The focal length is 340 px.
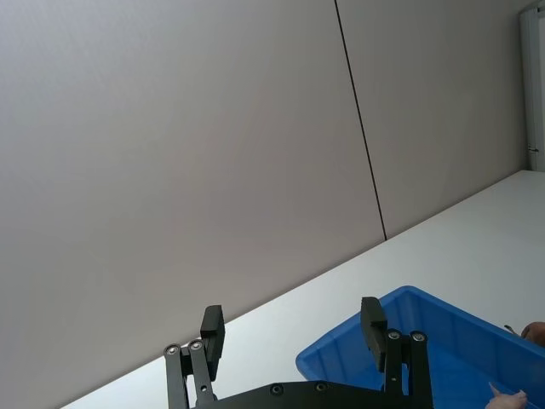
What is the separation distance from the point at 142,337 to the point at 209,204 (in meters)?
0.238

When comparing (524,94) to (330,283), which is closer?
(330,283)

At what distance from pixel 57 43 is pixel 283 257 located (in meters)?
0.462

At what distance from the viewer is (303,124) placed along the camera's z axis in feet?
1.899

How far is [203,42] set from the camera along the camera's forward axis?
1.623 ft

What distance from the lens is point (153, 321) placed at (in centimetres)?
53.5

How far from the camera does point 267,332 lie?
0.521 meters

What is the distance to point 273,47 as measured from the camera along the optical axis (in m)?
0.536

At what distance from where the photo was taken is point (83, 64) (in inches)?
17.38

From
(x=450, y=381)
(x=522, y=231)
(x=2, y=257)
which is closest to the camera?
(x=450, y=381)

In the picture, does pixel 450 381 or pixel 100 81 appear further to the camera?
pixel 100 81

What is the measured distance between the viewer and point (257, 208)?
22.55 inches

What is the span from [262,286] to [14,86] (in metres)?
0.465

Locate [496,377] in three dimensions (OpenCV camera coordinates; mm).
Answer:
(227, 180, 338)

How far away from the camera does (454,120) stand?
70.5 centimetres

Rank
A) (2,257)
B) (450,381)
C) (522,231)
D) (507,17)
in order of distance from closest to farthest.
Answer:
(450,381)
(2,257)
(522,231)
(507,17)

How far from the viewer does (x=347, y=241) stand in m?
0.658

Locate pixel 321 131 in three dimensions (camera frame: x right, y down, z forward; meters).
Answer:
(0.084, -0.120, 0.595)

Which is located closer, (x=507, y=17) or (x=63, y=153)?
(x=63, y=153)

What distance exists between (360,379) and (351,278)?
0.220 m

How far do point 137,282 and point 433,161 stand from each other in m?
0.617

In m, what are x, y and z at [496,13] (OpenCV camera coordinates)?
(0.462, -0.386, 0.690)

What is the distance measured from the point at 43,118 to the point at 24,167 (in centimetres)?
6.9
